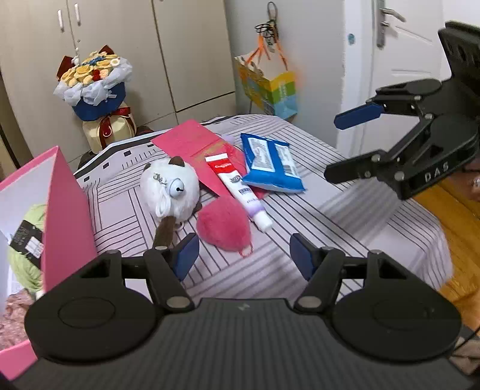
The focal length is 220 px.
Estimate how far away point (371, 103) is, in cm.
19.6
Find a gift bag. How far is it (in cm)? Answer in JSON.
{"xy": [267, 87], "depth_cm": 69.4}
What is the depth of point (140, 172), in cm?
35.9
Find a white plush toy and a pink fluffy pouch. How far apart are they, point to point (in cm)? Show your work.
White plush toy: pixel (171, 189), depth ≈ 22.4 cm
Pink fluffy pouch: pixel (223, 226), depth ≈ 21.9 cm
Difference in the image plane ≈ 6.6 cm
Depth difference = 22.4 - 21.9 = 0.5 cm
Straight-line distance = √(difference in the image plane² + depth difference²) = √(6.6² + 0.5²) = 6.6 cm
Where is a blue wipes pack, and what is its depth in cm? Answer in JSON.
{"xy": [270, 163], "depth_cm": 29.0}
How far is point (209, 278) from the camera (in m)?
0.208
